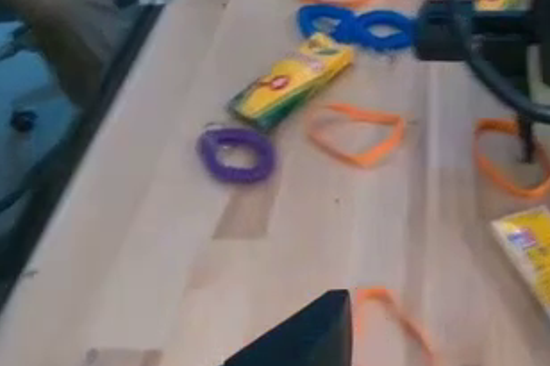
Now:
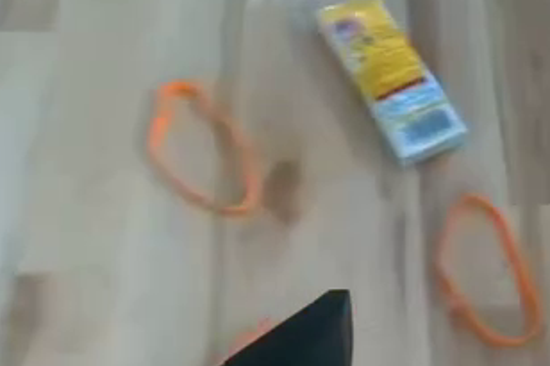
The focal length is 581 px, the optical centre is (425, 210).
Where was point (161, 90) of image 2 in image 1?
[358, 294]
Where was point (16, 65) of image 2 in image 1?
[236, 269]
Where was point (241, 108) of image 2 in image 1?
[427, 311]
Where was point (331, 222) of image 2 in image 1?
out of view
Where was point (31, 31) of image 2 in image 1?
[249, 240]
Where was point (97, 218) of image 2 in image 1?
out of view
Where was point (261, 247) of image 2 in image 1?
out of view
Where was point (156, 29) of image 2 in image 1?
[351, 238]
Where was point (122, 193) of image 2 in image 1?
out of view
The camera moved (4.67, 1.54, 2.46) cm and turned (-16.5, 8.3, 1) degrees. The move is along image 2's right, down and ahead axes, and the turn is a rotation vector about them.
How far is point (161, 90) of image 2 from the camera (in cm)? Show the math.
In image 1: (358, 294)
Lens distortion: small
With the camera's turn undone = (358, 294) rotated by (16.5, -8.3, -1) degrees = (270, 127)
Shift in x = 270 − 161 = 109 px
Pixels from centre = 270 − 425 = -155 px
Depth = (focal length × move right − pixels from centre × move ahead) / shift = (581 × 4.67 − (-155) × 2.46) / 109 = (2713.27 − (-381.3)) / 109 = 3094.57 / 109 = 28.4 cm
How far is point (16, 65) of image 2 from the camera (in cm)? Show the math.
In image 1: (236, 269)
Lens distortion: too large to triangulate
Depth ≈ 28.0 cm
